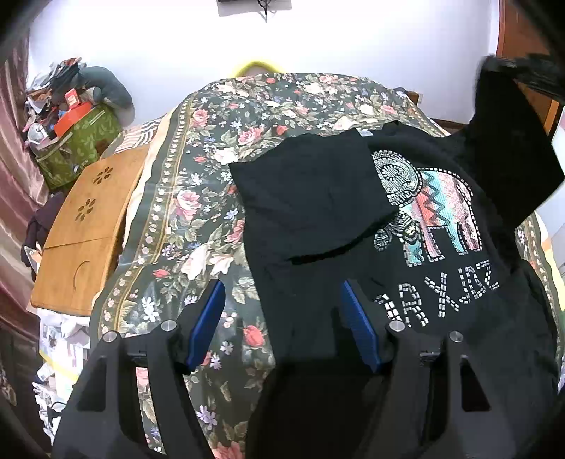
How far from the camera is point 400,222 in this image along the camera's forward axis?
0.564 ft

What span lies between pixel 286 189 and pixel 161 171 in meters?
0.287

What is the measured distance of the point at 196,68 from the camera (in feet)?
3.227

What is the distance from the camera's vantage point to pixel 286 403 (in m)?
0.115

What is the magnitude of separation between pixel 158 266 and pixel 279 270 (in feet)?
0.577

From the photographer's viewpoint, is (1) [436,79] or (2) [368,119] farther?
(1) [436,79]

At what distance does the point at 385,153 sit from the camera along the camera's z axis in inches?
9.13

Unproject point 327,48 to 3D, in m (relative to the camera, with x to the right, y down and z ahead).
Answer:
(0.276, -1.121, 0.993)

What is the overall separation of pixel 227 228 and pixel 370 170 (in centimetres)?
20.2

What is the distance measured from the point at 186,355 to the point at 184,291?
17.4 cm

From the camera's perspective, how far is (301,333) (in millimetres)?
148

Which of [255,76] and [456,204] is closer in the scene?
[456,204]

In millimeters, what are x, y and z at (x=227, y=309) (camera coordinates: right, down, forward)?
(-50, 72, 179)

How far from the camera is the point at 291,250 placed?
181 mm

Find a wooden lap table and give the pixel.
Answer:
(88,219)

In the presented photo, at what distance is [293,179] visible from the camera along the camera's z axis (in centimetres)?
24.0

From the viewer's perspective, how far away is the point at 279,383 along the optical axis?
0.423 ft

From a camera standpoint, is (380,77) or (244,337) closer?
(244,337)

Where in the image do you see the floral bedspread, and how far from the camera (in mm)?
(219,148), 438 mm

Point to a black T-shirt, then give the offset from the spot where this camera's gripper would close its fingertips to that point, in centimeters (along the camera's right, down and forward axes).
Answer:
(353, 219), offset (6.3, -4.2, 5.7)
